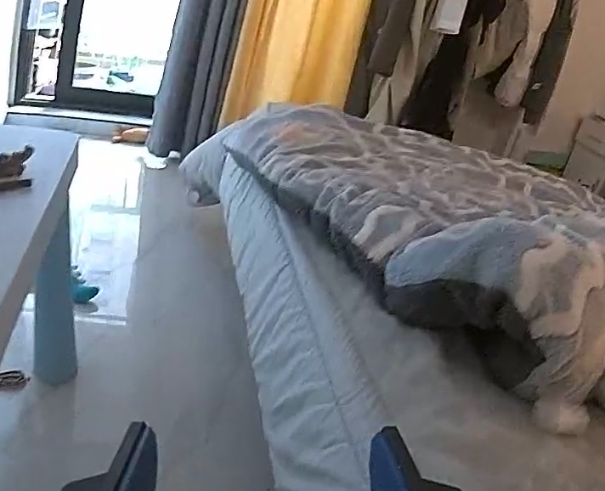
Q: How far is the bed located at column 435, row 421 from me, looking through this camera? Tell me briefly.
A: The bed located at column 435, row 421 sits 40.7 cm from the camera.
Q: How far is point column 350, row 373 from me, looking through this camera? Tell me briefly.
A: Point column 350, row 373 sits 50.0 cm from the camera.
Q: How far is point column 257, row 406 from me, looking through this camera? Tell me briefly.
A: Point column 257, row 406 sits 95.6 cm from the camera.
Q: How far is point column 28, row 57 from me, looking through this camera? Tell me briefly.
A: Point column 28, row 57 sits 195.1 cm from the camera.
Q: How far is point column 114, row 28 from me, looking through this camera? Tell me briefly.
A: Point column 114, row 28 sits 203.4 cm from the camera.
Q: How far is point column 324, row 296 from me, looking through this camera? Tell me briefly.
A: Point column 324, row 296 sits 60.2 cm from the camera.
